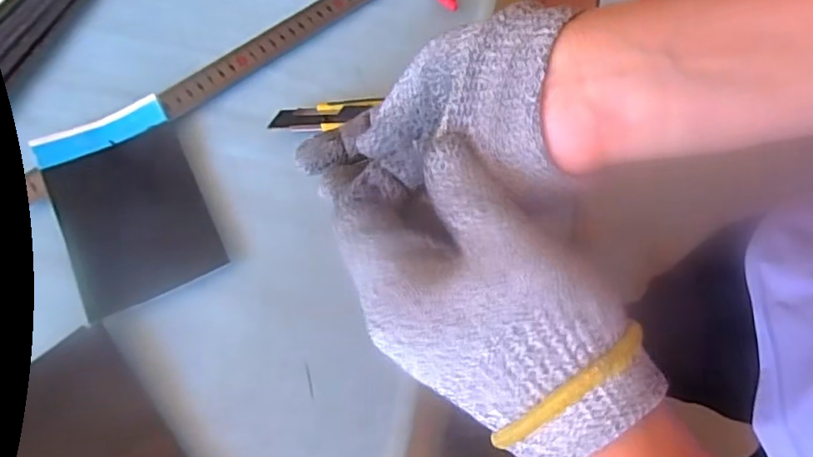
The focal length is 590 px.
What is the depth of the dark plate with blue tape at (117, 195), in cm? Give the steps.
Endpoints: (92, 122), (160, 294)
True span ~ 13.7 cm
Span in pixels = sqrt((160 - 92)**2 + (294 - 122)**2) = 185 px
Depth = focal length * true span / span in pixels = 590 * 13.7 / 185 = 43.7 cm
